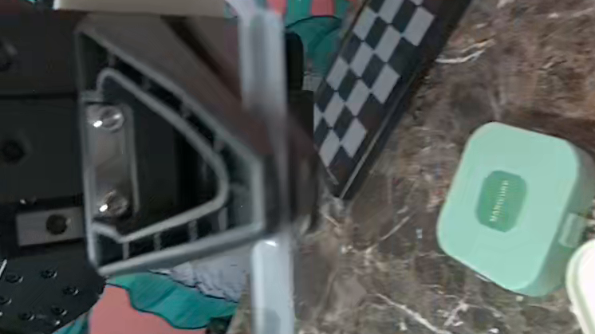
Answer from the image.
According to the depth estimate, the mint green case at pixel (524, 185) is 38.5 cm from the camera.
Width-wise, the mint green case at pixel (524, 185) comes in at 10.6 cm.
